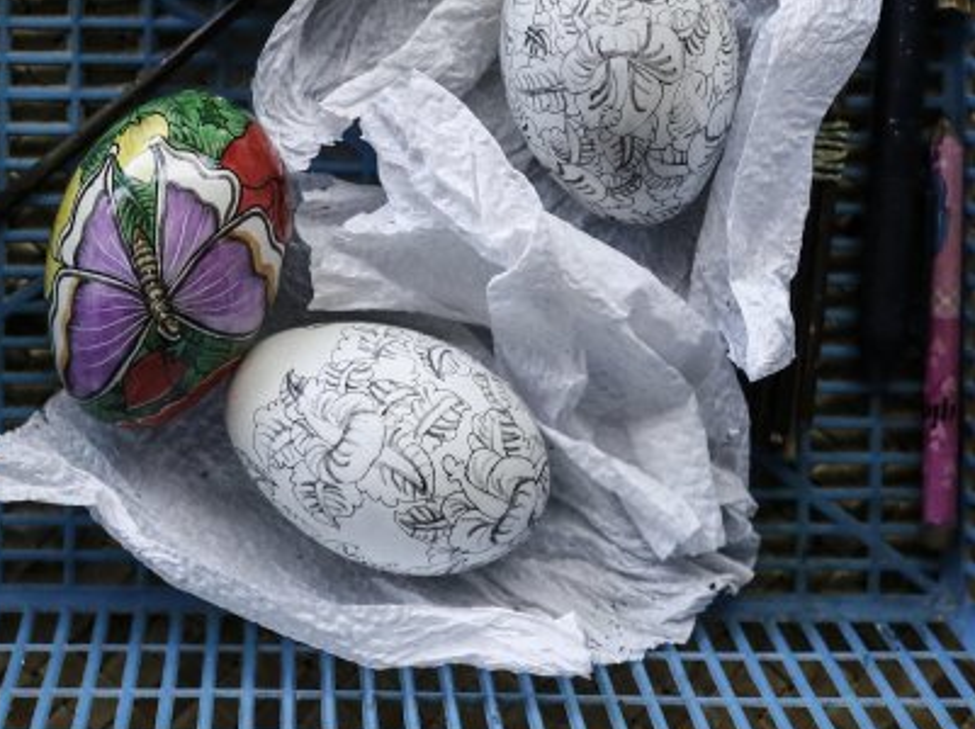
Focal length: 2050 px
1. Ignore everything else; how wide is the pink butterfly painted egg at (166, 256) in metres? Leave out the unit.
0.041
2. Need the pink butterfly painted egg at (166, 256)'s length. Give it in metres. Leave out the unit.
0.060
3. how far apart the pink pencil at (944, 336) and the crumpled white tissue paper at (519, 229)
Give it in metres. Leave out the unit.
0.093
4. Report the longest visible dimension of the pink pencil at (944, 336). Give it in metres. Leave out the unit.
0.081
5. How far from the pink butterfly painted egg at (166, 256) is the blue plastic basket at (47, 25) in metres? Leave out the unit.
0.071
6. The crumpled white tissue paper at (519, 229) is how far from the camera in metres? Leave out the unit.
0.372
